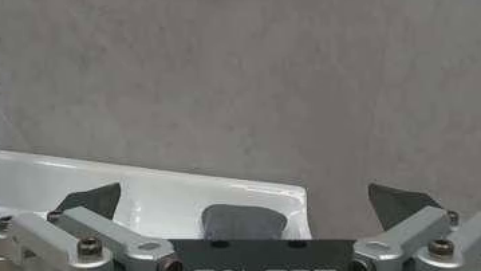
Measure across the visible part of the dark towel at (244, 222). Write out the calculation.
True size: about 10.0 cm
Endpoints: (201, 222), (287, 222)
Size in pixels = 287 - 201 = 86 px
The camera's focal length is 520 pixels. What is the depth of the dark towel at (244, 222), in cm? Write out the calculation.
Depth = focal length * true size / size in pixels = 520 * 10.0 / 86 = 60.5 cm
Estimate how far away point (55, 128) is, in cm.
66.4
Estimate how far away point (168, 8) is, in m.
0.640
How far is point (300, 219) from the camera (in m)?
0.623
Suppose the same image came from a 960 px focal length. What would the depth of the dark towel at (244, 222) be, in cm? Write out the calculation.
Depth = focal length * true size / size in pixels = 960 * 10.0 / 86 = 111.6 cm
